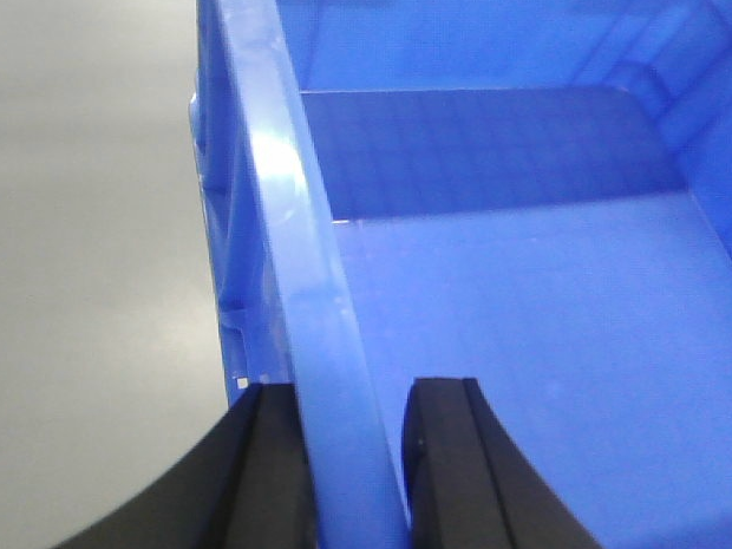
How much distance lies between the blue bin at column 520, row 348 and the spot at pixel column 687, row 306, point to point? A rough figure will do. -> approx. 5 inches
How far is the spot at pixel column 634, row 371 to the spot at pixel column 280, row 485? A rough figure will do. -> approx. 11 inches
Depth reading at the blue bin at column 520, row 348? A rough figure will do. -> approx. 12 inches
